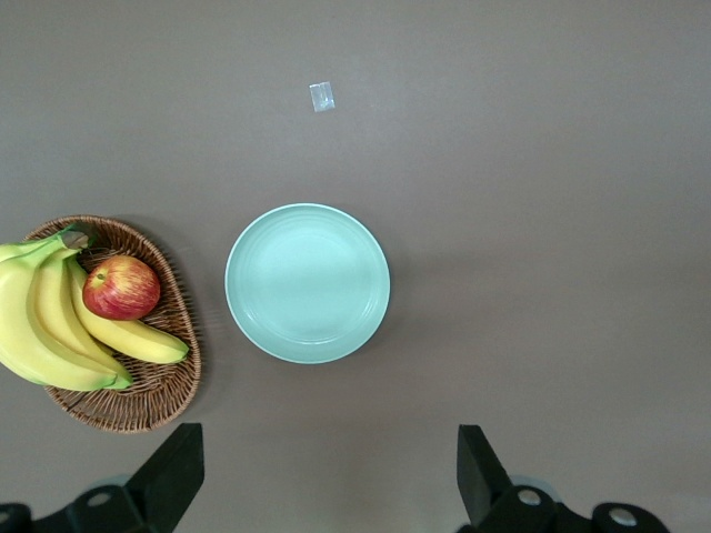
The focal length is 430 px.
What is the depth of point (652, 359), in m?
0.561
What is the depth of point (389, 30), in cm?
48.0
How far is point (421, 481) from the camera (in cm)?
59.9
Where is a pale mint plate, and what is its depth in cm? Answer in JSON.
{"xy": [307, 277], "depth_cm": 53.5}
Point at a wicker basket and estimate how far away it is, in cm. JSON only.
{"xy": [161, 391], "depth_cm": 55.5}
